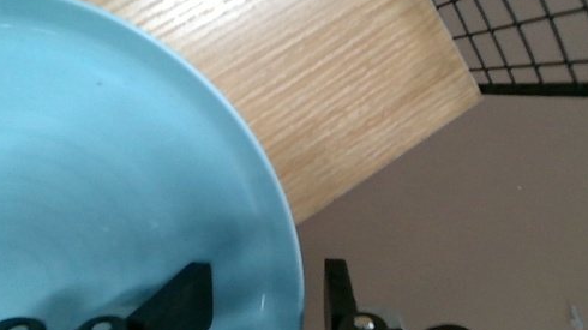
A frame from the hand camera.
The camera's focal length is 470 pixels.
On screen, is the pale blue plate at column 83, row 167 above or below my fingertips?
above
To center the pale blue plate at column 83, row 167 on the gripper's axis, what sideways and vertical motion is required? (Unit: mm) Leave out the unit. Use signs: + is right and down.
-53, -48
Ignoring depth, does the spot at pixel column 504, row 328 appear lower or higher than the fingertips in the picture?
lower
